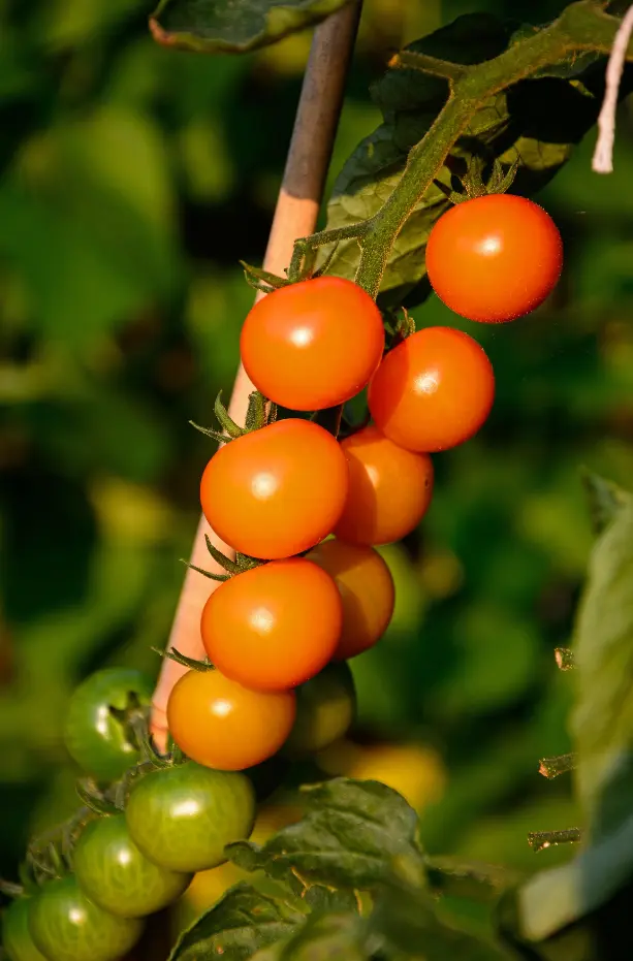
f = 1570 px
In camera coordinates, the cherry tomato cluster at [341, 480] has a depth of 0.297 metres.
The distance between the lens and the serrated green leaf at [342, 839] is 0.299 metres.
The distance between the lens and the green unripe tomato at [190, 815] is 0.319 metres.
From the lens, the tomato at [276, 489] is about 0.290 metres away.
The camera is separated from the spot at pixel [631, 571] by 0.247 metres.
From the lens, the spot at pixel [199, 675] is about 0.318 metres away.
